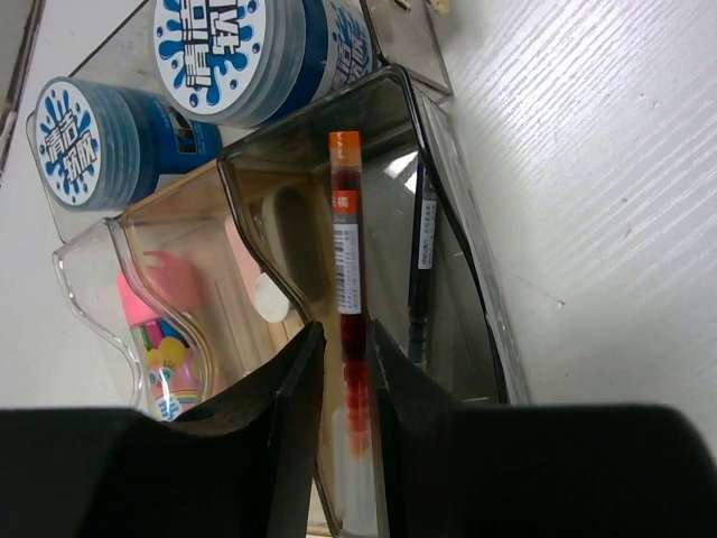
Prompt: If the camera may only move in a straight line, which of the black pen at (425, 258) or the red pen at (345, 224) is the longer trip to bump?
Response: the black pen

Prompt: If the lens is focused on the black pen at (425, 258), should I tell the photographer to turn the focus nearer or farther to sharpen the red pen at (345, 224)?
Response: nearer

